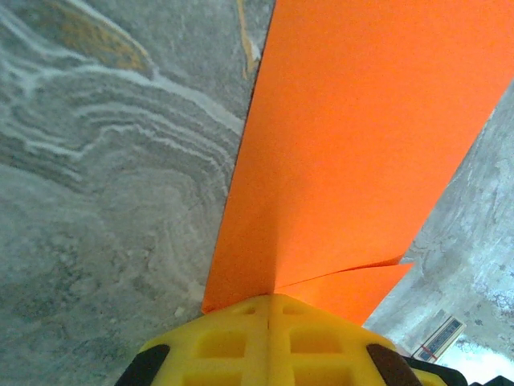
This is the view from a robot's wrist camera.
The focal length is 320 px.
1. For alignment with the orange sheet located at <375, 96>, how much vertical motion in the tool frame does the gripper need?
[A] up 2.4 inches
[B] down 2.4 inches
[A] up 2.4 inches
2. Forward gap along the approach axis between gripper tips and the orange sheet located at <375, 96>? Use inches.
0.3 inches
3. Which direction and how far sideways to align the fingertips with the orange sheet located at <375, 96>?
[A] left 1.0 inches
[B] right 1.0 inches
[B] right 1.0 inches
